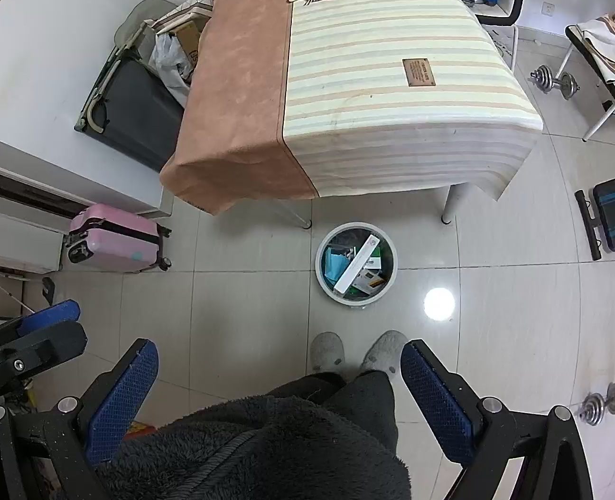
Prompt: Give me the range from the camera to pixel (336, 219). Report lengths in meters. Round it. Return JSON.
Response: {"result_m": 1.19}

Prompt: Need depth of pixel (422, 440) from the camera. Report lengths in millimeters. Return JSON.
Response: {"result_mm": 919}

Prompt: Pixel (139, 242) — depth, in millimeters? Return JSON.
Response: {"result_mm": 1272}

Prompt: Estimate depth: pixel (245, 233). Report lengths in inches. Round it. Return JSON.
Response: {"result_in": 52}

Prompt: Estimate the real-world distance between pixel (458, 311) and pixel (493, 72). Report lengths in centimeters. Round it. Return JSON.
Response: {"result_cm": 83}

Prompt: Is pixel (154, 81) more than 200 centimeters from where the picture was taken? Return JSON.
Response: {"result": false}

